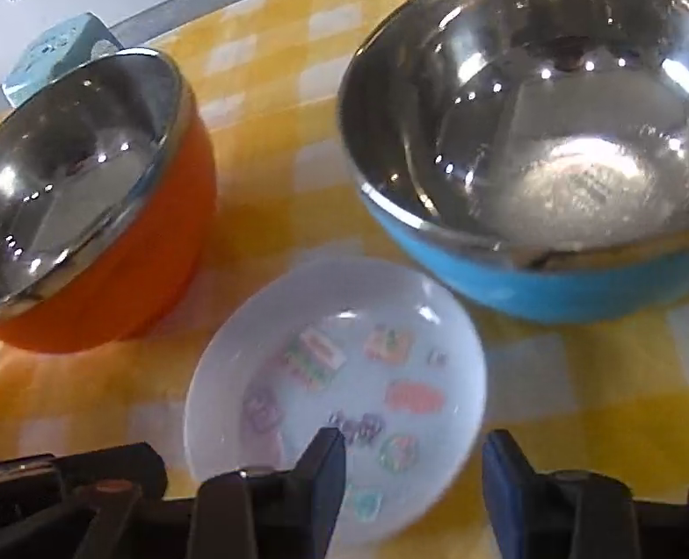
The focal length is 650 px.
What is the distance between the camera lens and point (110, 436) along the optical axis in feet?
0.767

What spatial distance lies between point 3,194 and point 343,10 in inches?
7.89

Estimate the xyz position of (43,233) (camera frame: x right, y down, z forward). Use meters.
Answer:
(-0.127, -0.019, 0.256)

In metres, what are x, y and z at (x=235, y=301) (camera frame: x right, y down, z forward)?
(-0.042, 0.008, 0.248)

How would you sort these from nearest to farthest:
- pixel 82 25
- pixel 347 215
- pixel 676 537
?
pixel 676 537 < pixel 347 215 < pixel 82 25

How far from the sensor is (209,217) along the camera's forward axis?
23.7 cm

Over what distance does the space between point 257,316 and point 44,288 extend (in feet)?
0.239

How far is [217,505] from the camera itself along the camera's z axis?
3.39 inches

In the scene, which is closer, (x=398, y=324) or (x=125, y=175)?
(x=398, y=324)

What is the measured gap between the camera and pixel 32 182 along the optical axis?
0.858 feet

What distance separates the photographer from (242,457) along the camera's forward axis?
0.203 meters

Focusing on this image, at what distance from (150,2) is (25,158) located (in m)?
1.303

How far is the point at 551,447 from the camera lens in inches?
6.89

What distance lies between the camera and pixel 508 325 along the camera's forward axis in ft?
0.661

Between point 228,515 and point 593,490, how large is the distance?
51 millimetres

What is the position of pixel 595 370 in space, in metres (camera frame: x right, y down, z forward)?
(0.073, 0.027, 0.182)

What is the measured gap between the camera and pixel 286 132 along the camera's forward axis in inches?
11.58

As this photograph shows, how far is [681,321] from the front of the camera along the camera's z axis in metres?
0.180

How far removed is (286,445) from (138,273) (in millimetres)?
74

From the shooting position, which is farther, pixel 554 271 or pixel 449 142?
pixel 449 142

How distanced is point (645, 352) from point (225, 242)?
0.168 metres

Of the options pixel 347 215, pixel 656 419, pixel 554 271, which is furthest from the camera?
pixel 347 215

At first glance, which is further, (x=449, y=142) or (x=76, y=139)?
(x=76, y=139)
